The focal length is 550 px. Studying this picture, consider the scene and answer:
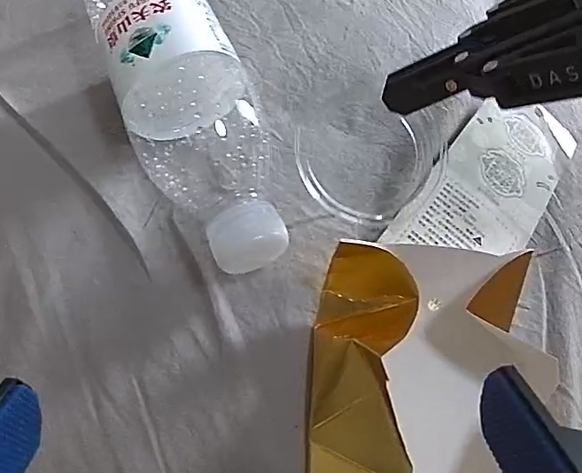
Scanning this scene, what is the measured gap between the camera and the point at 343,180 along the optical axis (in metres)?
0.285

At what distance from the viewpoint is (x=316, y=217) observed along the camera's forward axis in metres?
0.270

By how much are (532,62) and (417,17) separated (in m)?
0.218

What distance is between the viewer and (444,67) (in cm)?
23.1

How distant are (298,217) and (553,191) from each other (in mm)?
167

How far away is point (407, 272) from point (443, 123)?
12.9 centimetres

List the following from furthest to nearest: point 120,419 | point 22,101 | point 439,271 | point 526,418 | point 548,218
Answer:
point 548,218 > point 22,101 > point 439,271 > point 120,419 > point 526,418

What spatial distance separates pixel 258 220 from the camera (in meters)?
0.216

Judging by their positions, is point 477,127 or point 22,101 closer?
point 22,101

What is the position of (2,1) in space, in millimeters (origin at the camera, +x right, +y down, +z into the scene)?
(-189, -156, 299)

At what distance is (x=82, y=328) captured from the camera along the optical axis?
219 mm

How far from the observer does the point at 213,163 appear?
8.78 inches

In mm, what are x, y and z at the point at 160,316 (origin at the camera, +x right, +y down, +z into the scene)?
(-56, 35, 229)

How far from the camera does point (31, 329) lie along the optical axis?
0.698 feet

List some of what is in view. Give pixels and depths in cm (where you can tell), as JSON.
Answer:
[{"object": "printed paper wrapper", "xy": [493, 189], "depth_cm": 29.9}, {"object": "empty clear plastic bottle", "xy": [174, 100]}, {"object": "clear plastic cup", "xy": [365, 171]}]

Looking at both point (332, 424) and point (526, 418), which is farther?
point (332, 424)

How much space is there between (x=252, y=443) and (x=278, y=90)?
7.73 inches

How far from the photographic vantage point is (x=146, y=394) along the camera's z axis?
211 millimetres
